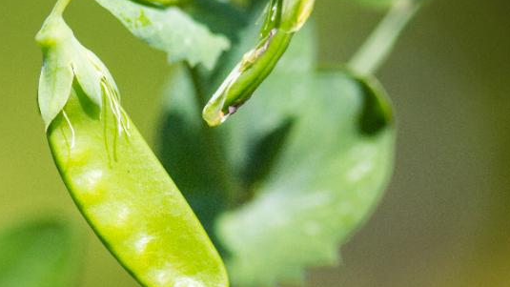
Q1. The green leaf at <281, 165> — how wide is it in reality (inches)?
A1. 1.8 inches

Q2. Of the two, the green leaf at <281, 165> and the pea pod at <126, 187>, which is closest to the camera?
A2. The pea pod.

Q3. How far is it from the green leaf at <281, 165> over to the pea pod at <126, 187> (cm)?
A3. approx 6.8 centimeters

